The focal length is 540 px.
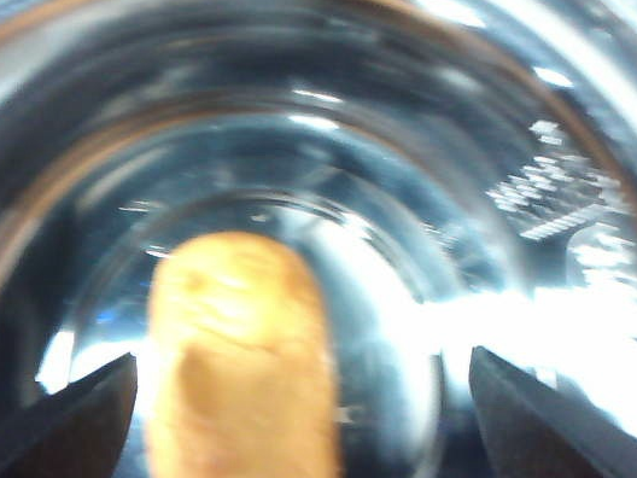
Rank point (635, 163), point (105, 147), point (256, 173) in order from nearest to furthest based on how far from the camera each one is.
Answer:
point (635, 163)
point (105, 147)
point (256, 173)

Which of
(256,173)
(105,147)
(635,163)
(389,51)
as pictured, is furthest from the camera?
(256,173)

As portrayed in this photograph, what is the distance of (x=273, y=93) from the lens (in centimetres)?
17.1

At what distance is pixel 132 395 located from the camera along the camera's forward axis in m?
0.120

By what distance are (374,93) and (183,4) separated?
5.9 cm

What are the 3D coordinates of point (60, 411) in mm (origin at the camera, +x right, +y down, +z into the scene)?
(-44, 29, 93)

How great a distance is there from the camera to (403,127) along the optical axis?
168 mm

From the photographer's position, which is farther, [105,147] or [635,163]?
[105,147]

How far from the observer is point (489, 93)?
13.8 centimetres

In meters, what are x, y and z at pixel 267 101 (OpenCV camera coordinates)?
(-0.016, -0.044, 0.174)

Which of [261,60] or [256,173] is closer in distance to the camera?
[261,60]

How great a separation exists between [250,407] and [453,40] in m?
0.100

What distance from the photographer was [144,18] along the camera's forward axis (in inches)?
5.36

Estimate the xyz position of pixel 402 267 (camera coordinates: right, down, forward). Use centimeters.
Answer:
(3.0, 1.0, 19.6)

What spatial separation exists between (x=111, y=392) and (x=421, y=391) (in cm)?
11.8

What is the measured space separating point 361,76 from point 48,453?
0.121 m

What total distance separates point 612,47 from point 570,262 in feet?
0.173

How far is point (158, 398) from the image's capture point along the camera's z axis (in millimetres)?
132

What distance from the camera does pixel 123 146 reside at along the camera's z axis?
0.172 meters

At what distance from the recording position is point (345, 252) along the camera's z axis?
0.200m

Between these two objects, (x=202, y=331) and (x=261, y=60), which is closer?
(x=202, y=331)

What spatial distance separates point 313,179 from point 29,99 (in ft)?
0.298

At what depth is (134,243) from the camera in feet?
0.630
